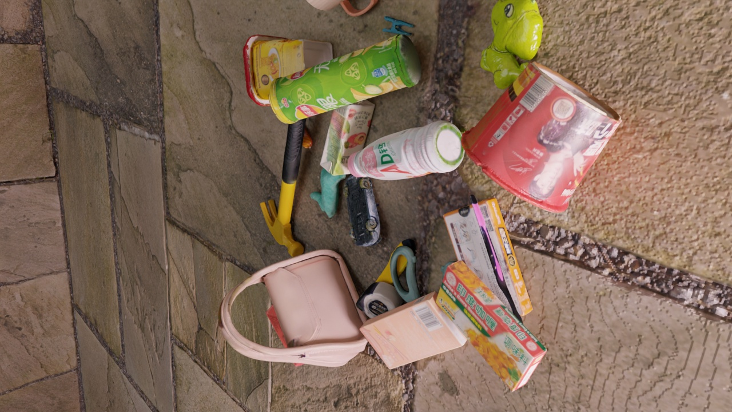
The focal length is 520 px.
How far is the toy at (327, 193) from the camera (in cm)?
91.3
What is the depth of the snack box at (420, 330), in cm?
78.7
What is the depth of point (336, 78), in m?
0.715
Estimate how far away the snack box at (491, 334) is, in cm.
66.5
